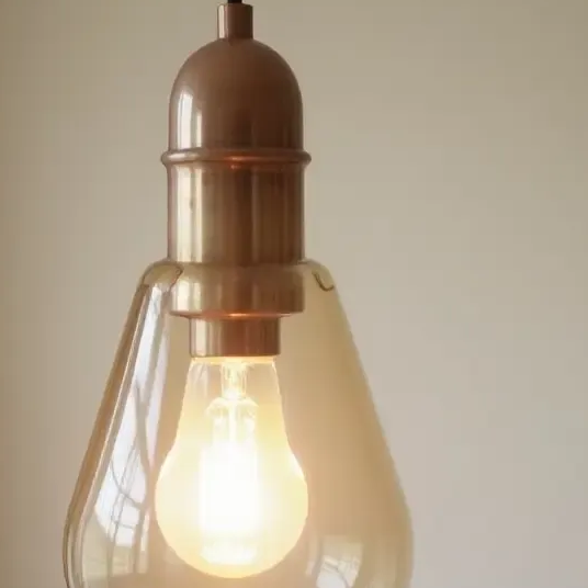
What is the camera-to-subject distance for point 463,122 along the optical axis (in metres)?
1.56

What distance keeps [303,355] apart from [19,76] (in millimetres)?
1161

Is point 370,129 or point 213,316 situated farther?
point 370,129

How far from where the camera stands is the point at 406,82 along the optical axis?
156cm

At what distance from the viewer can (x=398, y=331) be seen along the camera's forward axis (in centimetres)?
156

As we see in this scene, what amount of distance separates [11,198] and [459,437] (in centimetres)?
72

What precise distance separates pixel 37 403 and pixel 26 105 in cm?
43

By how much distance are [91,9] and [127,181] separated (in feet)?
0.82

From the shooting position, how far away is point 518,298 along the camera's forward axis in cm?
156

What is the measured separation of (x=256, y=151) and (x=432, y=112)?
1083 millimetres

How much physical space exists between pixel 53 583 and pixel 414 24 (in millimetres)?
947

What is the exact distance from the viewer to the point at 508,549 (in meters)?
1.57

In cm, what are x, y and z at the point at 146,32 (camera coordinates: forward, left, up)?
(156, 21, 37)

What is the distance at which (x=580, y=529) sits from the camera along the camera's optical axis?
61.8 inches

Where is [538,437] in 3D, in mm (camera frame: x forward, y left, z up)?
(1567, -341, -201)

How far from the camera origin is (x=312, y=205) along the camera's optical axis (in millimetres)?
1560

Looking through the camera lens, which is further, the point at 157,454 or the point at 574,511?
the point at 574,511

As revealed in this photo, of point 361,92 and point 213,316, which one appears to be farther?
point 361,92

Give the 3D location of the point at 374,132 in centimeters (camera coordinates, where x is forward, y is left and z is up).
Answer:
(156, -11, 23)

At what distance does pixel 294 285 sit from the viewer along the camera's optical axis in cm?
52

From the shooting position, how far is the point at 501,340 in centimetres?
156
